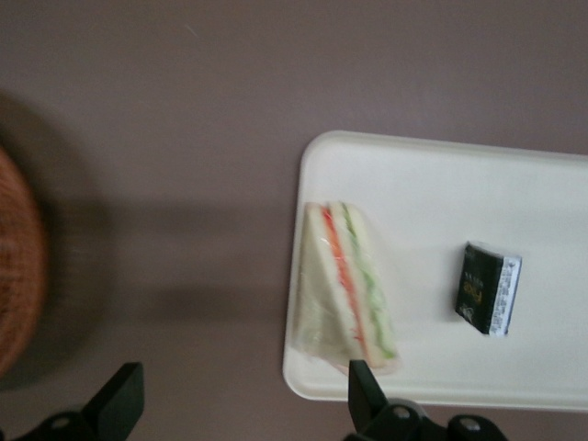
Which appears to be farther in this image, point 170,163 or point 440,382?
point 440,382

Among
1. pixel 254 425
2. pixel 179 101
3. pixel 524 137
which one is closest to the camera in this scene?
pixel 179 101

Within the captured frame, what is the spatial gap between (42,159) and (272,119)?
0.688ft

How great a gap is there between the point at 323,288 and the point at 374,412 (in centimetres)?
20.5

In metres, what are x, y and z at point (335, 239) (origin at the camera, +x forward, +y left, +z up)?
(0.324, -0.036, -0.013)

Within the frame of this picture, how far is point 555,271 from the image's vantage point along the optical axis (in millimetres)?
365

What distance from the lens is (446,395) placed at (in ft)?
1.245

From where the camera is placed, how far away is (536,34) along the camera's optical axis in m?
0.328

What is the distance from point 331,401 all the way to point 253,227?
20.2cm

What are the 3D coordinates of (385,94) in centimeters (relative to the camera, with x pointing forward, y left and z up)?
(32.9, -8.2, 12.1)

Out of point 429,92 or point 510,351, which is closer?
point 429,92

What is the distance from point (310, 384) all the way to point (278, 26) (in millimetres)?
347

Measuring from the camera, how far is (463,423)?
3.89 inches

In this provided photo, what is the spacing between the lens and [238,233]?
341 mm

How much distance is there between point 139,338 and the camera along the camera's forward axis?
13.82 inches

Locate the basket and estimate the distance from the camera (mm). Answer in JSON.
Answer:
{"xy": [16, 266], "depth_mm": 296}

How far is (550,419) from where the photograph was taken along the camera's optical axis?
39.3cm

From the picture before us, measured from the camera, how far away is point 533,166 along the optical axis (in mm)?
346
